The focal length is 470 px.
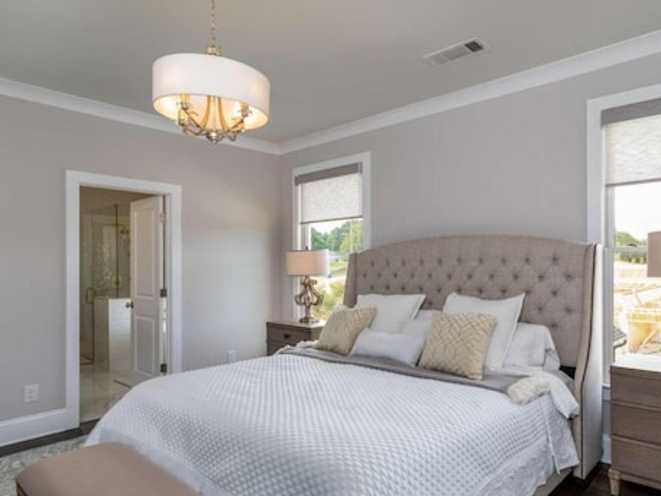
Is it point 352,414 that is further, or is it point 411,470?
point 352,414

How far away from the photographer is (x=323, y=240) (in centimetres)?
498

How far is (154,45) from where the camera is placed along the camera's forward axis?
3032 mm

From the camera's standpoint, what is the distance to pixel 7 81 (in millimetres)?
3692

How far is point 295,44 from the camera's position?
9.69ft

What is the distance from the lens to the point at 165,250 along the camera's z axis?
4.62 meters

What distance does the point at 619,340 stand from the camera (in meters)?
2.91

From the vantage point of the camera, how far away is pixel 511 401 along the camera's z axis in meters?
2.18

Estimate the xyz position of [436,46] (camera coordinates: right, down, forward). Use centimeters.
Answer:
(67, -126, 293)

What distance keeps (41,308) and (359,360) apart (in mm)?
2595

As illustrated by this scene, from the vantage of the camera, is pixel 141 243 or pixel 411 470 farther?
pixel 141 243

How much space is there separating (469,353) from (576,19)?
1.97m

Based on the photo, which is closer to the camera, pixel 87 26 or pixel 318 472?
pixel 318 472

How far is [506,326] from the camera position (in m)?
2.84

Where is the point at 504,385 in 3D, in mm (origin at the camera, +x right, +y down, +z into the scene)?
(898, 710, 2321)

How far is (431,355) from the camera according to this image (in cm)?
273

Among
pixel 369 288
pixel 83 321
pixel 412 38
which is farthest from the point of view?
pixel 83 321

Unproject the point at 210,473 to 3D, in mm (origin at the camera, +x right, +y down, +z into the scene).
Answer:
(-461, 879, 1838)

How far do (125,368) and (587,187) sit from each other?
18.1 feet

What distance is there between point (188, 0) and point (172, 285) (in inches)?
108

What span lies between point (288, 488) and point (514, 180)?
269cm

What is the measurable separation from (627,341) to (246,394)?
244 centimetres

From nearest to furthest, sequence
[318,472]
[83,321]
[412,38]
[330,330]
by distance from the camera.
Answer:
[318,472], [412,38], [330,330], [83,321]
